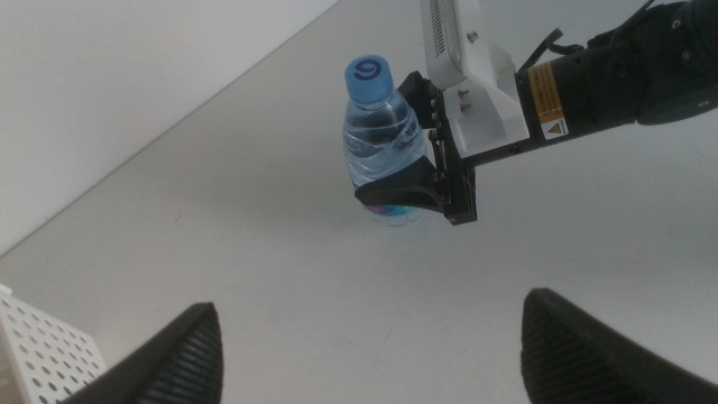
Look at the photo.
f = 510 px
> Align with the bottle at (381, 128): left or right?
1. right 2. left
1
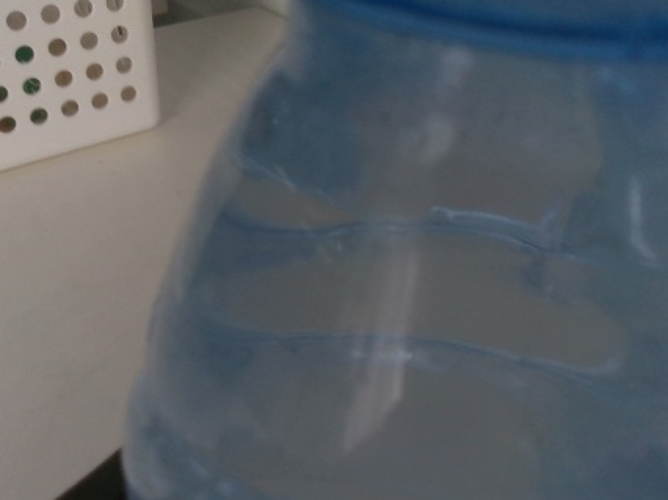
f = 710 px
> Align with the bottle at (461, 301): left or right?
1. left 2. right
2
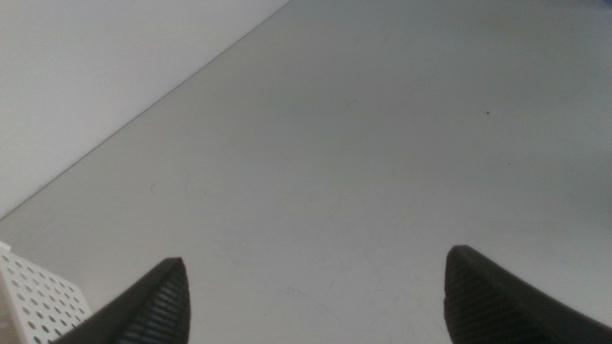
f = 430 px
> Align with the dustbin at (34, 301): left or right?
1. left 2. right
1
